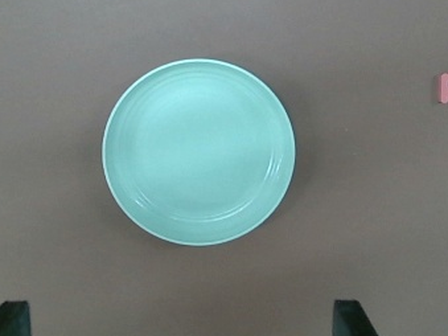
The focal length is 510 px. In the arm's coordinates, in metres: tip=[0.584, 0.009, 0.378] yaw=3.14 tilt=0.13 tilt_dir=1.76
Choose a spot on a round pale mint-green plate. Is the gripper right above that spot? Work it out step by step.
Round pale mint-green plate: at (198, 142)
Going straight down, the gripper lands at: (196, 98)
Gap right in the image ≈ 0.001 m
Gap up in the image ≈ -0.047 m
Image right, in the arm's axes = (cos(yaw), sin(yaw)) = (cos(3.14), sin(3.14)) = (-1.000, 0.002)
Image up, in the arm's axes = (-sin(yaw), cos(yaw)) = (-0.002, -1.000)
Move = gap right × image right + gap up × image up = 0.001 × (-1.000, 0.002) + (-0.047) × (-0.002, -1.000) = (-0.001, 0.047) m
Target = tip + move = (0.584, 0.009) + (-0.001, 0.047) = (0.583, 0.056) m
Distance to move = √((-0.001)² + 0.047²) = 0.047 m
Lined up (within 0.02 m)? 0.047 ≥ 0.02, so no
